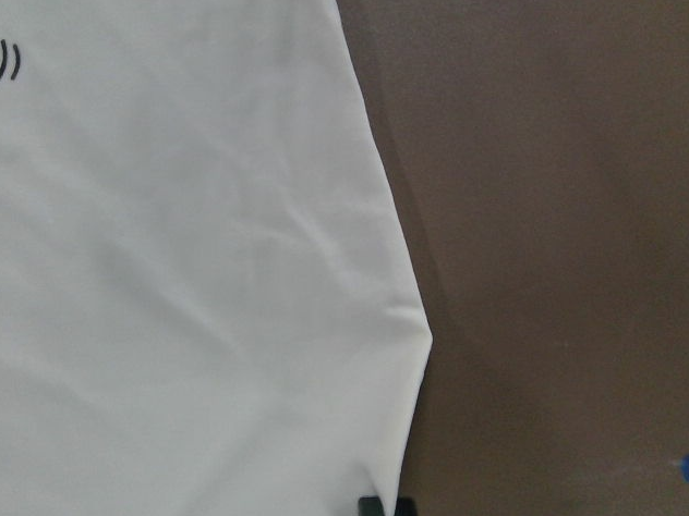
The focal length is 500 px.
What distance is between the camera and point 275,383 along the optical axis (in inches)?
8.17

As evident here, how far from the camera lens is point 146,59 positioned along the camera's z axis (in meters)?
0.222

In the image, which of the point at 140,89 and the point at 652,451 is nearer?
the point at 652,451

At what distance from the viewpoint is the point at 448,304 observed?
0.661ft

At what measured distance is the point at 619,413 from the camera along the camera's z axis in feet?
0.630

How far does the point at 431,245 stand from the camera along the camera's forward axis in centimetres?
20.3

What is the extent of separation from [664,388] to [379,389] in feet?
0.353

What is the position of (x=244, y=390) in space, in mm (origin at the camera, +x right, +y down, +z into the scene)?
(-41, 55, 209)

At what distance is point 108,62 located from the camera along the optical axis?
0.224 metres

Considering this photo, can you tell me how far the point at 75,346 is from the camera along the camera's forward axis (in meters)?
0.220

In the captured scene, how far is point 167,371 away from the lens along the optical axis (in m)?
0.214

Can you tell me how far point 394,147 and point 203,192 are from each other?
3.27 inches

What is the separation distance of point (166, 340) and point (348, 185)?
0.333 feet

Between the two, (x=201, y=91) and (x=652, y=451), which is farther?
(x=201, y=91)

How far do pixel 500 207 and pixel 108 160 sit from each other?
0.169 meters

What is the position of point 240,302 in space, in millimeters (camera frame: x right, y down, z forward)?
(-44, 19, 211)

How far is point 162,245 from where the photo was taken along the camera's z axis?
8.54 inches

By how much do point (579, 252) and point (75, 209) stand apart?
0.213m

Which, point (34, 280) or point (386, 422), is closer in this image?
point (386, 422)

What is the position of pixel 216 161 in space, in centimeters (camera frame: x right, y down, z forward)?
(-5.5, -4.1, 21.6)

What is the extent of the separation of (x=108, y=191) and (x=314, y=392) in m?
0.125
